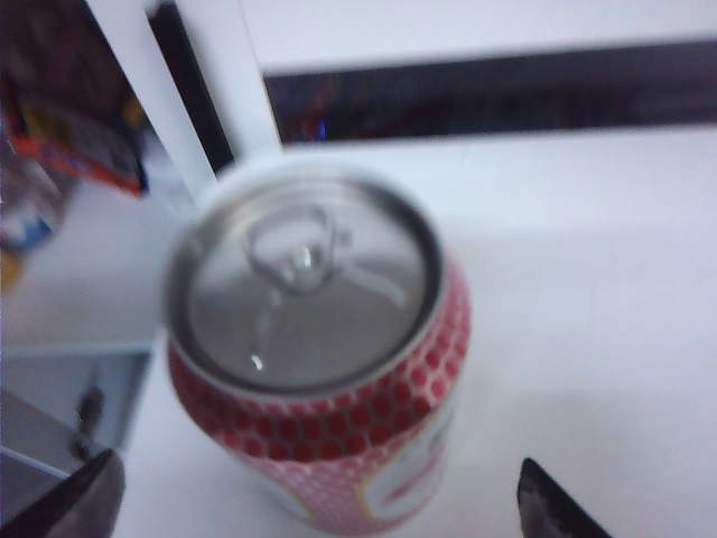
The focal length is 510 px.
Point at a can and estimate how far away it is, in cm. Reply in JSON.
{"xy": [315, 359], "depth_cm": 9.1}
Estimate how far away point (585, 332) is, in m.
0.21
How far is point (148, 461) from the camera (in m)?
0.20
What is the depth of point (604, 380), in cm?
19.8
